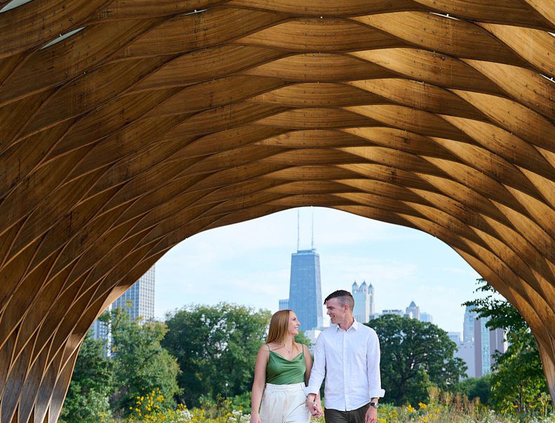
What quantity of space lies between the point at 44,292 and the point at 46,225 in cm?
568

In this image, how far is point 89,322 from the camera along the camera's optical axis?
3113 centimetres

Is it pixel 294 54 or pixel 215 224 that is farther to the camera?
pixel 215 224

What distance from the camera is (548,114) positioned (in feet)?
53.0

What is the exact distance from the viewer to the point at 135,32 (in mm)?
14665

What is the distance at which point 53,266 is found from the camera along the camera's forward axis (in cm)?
2409

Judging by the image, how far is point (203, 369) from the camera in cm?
7853

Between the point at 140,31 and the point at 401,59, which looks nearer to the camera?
the point at 140,31

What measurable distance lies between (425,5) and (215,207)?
16509 mm

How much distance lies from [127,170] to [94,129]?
3.44 m

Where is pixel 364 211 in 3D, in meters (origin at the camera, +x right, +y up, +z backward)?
(3.08, 0.00, -31.38)

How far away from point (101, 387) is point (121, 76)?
37729 millimetres

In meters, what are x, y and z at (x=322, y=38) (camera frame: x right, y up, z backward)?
(0.83, 3.18, -16.46)

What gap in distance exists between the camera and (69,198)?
21072 millimetres

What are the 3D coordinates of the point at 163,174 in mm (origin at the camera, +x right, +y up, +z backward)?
(-2954, 947, -23322)

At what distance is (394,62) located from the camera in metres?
17.3

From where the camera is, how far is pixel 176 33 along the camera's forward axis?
15152mm

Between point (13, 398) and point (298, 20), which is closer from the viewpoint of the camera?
point (298, 20)

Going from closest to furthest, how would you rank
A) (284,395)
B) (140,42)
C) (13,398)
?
(284,395) → (140,42) → (13,398)

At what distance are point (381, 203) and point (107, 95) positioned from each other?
15414 mm

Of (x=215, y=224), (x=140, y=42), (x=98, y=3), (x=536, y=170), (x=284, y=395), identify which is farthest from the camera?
(x=215, y=224)

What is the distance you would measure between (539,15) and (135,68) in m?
7.41

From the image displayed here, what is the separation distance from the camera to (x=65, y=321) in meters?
28.8
